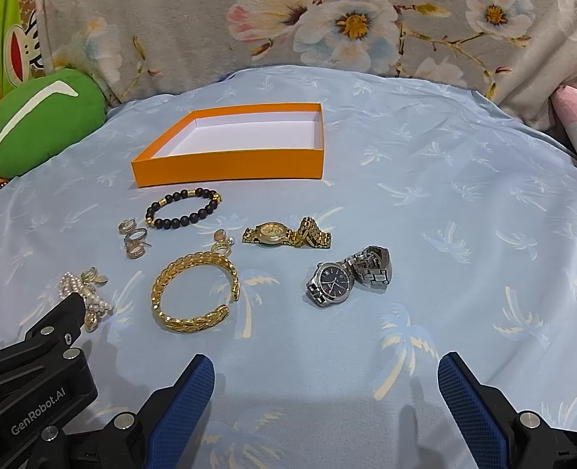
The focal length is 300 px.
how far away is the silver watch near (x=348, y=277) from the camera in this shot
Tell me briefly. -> Roughly 18.0 cm from the viewpoint.
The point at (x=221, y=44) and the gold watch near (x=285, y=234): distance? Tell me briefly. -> About 57.5 cm.
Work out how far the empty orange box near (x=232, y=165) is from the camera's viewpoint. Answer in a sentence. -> It's 29.3 cm away.
